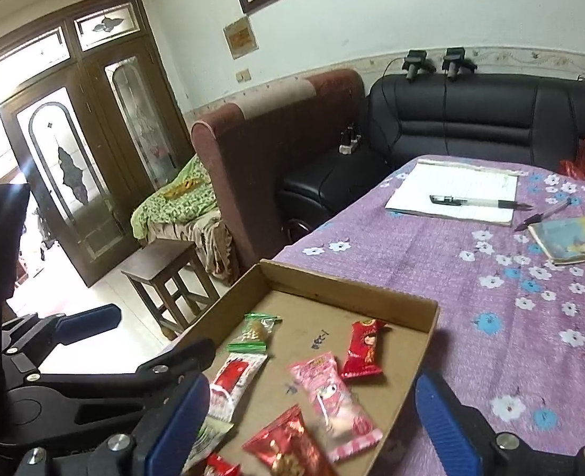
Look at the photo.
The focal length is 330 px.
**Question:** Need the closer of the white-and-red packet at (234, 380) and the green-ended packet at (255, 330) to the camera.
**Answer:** the white-and-red packet

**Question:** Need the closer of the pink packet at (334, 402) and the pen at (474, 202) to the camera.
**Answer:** the pink packet

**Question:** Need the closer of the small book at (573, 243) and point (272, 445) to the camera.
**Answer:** point (272, 445)

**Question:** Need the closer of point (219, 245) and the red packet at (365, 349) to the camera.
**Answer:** the red packet at (365, 349)

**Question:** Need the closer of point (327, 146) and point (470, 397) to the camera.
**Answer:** point (470, 397)

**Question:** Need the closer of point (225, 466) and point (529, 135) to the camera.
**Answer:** point (225, 466)

